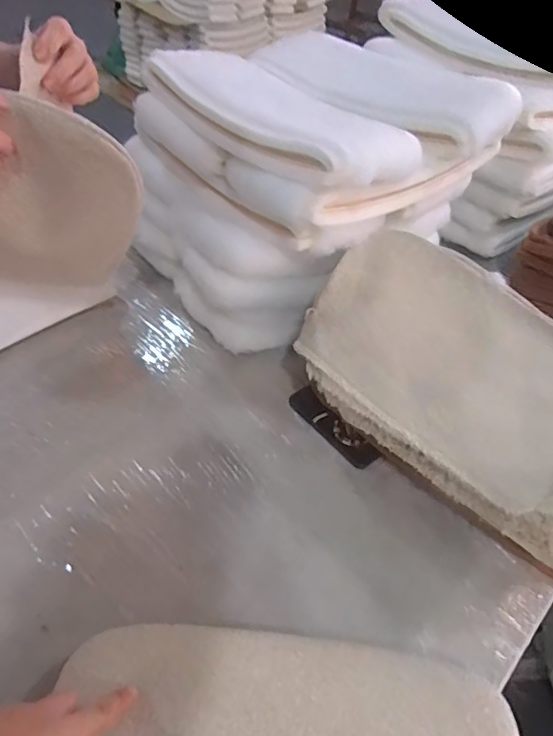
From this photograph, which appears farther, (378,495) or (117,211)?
(378,495)

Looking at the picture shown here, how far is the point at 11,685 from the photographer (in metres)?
0.551

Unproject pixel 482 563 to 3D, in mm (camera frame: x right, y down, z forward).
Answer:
(269, 256, 689)

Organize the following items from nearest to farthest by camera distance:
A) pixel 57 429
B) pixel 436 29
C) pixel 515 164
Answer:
pixel 57 429 → pixel 515 164 → pixel 436 29

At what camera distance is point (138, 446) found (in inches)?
29.54

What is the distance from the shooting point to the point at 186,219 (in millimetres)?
884

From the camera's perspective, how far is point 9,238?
676mm

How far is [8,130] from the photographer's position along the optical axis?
1.705 feet

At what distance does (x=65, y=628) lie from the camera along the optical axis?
0.591m

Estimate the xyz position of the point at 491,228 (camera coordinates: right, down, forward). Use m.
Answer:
(0.451, -0.294, 1.110)

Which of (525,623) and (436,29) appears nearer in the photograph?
(525,623)

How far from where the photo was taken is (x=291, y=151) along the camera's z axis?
0.668 meters

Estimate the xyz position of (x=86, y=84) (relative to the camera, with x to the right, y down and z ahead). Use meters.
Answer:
(-0.233, -0.349, 0.648)

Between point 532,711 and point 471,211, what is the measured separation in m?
1.190

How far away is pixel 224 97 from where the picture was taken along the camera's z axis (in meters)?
0.725

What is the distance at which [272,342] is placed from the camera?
2.956 ft

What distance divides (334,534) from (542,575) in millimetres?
276

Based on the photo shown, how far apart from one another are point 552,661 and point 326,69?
141.4 cm

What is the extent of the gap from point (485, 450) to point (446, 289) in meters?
0.259

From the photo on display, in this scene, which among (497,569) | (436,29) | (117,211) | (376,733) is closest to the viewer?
(376,733)

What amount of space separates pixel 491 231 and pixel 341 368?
631 millimetres

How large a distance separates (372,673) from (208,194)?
0.698 meters
